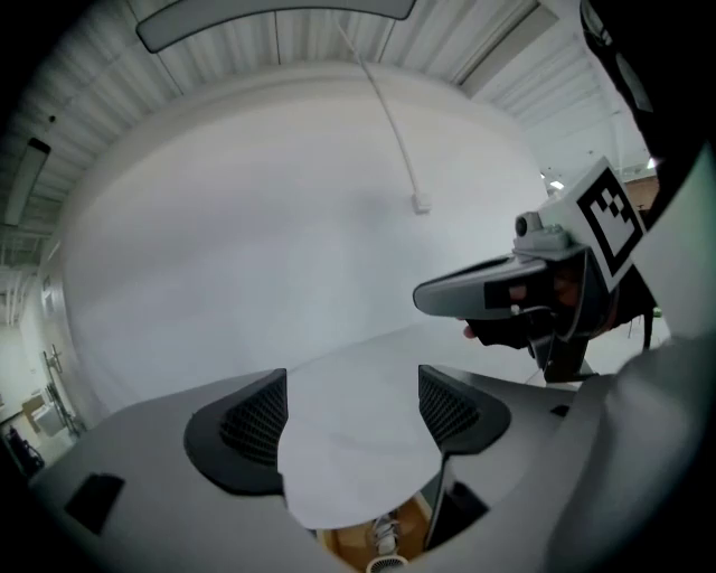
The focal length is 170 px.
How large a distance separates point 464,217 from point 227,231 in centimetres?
114.9

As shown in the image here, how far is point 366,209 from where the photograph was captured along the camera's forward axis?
2.241ft

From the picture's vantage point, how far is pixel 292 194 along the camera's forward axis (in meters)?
0.615

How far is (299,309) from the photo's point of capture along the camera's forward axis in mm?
646

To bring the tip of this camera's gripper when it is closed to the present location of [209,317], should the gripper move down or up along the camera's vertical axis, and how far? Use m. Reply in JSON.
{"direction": "down", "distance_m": 0.076}

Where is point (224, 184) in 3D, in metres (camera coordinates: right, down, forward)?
(-0.566, -0.440, 0.549)

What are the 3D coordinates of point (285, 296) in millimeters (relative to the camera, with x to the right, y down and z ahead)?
(-275, 38, 633)

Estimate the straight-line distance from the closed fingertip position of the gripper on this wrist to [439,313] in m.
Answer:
0.072

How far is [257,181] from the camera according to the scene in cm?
58.1

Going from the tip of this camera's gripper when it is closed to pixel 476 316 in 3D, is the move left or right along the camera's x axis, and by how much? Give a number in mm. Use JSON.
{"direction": "right", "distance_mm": 84}

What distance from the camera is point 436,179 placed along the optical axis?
0.752 metres

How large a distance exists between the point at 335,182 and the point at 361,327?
626mm

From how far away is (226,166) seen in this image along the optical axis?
0.542m

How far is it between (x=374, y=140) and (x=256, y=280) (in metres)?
0.842

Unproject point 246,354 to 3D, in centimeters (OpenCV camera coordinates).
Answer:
(-45.9, 28.5, 60.8)

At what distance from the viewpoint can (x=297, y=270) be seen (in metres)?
0.637

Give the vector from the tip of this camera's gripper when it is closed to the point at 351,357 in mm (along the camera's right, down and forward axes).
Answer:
(-26, 250, 575)

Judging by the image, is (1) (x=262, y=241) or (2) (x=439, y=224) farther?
(2) (x=439, y=224)

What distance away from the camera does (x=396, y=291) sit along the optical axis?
0.728m

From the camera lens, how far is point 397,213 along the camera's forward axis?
0.713 m

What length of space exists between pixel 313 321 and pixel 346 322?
132 mm

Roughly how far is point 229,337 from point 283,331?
0.785 ft

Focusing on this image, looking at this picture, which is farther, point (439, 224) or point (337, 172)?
point (439, 224)

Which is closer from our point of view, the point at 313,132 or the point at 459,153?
the point at 313,132

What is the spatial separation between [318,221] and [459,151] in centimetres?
98.4
